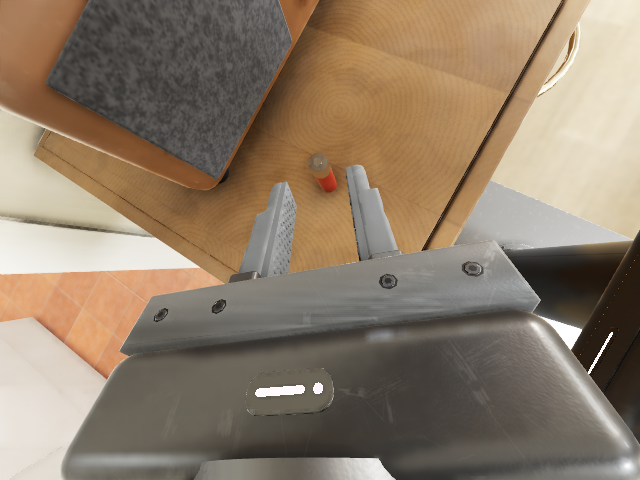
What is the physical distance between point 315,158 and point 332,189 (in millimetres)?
46

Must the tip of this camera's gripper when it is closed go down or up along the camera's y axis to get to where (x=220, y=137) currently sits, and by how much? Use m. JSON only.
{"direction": "up", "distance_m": 0.044}

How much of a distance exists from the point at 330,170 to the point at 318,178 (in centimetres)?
1.0

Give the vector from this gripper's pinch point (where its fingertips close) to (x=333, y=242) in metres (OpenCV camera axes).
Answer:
(0.012, 0.036, 0.052)

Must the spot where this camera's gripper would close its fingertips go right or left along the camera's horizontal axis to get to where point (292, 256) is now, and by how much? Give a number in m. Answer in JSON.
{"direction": "left", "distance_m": 0.024}

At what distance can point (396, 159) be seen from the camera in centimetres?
19.9

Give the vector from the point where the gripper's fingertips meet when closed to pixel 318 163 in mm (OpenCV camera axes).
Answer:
(-1, -18, 8)

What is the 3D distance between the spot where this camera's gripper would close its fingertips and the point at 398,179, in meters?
0.083

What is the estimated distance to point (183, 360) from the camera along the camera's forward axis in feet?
0.199

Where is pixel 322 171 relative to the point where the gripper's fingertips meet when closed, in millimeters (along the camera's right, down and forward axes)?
(2, -13, 10)

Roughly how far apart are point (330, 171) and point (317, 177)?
0.035ft

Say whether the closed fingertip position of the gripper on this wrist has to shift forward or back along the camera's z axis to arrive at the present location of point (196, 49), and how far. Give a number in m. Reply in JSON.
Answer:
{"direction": "back", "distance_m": 0.018}

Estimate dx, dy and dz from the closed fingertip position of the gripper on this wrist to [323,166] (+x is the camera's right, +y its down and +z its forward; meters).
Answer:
(0.003, -0.016, 0.009)

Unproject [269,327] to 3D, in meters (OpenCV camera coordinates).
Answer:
(-0.013, 0.023, 0.062)

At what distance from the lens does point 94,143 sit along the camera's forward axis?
0.122 meters

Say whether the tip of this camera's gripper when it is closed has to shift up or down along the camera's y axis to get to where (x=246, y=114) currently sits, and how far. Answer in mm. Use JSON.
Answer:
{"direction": "up", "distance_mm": 67}

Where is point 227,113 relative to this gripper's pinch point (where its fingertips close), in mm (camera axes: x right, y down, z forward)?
(-68, -59, 22)

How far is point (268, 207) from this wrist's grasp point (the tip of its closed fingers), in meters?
0.038

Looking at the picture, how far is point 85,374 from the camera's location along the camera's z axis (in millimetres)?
1197

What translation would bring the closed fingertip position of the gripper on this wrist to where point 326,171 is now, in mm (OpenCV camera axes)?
(5, -15, 14)
